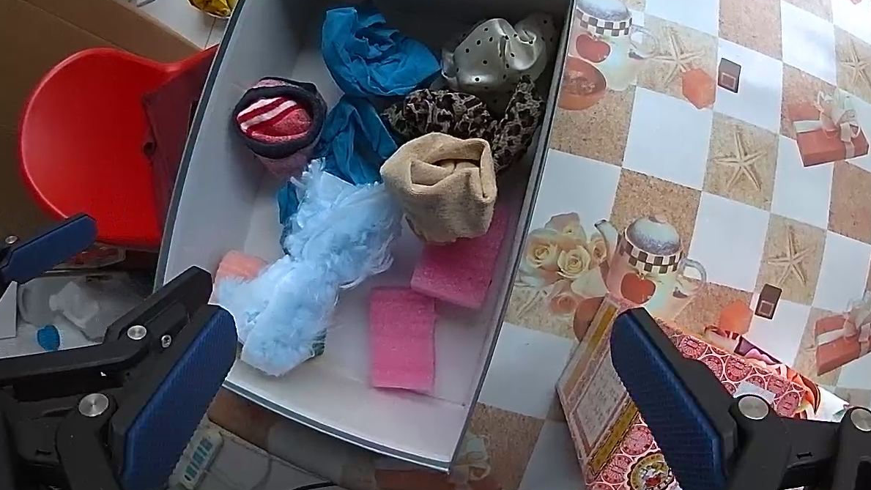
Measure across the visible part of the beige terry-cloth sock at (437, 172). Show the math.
True size: about 6.0 cm
Edges: (430, 133), (451, 241)
Apparent size = sqrt((451 - 430)^2 + (241 - 133)^2) = 110 px
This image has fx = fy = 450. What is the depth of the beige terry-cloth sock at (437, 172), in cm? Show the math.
Depth = focal length * true size / apparent size = 450 * 6.0 / 110 = 24.5 cm
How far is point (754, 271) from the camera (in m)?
0.266
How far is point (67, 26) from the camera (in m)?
0.603
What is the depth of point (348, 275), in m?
0.260
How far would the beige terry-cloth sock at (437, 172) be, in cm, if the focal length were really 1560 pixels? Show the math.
Depth = focal length * true size / apparent size = 1560 * 6.0 / 110 = 85.1 cm
